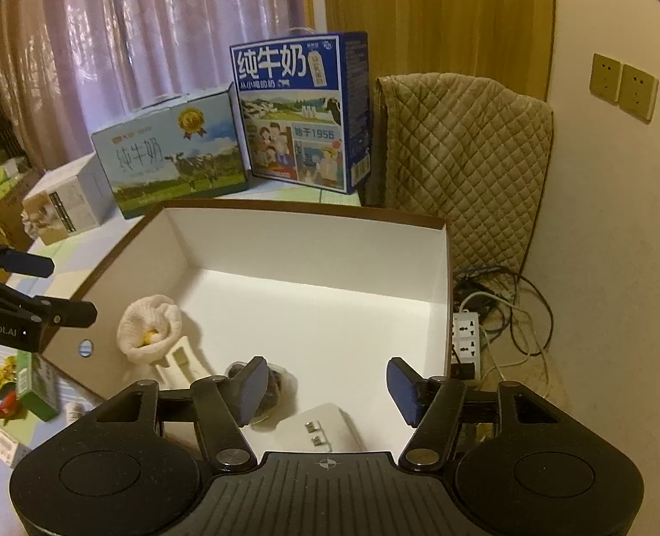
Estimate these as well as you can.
Q: What's the straight distance from the spot at pixel (522, 42) over to the spot at pixel (164, 326) (millimeters)?
A: 821 mm
Q: What's the distance from my viewpoint to the spot at pixel (324, 333) (millimeters)?
A: 346 mm
Q: How far away does the spot at pixel (522, 42) sit from the point where this was shot (millimeters)?
A: 474 mm
Q: Could you figure out which of the spot at pixel (115, 75) and the spot at pixel (453, 124) is farther away?
A: the spot at pixel (115, 75)
Q: how far is it the spot at pixel (115, 75) to the spot at pixel (324, 333)
I need it in millimeters.
A: 1610 mm
Q: Check whether the spot at pixel (191, 50) lies at a greater depth than the spot at pixel (164, 326). Write 1 for yes and 0 for no.
A: 1
Q: How far into the scene is the spot at pixel (377, 301), counting from the camera (millimeters)?
A: 372 mm
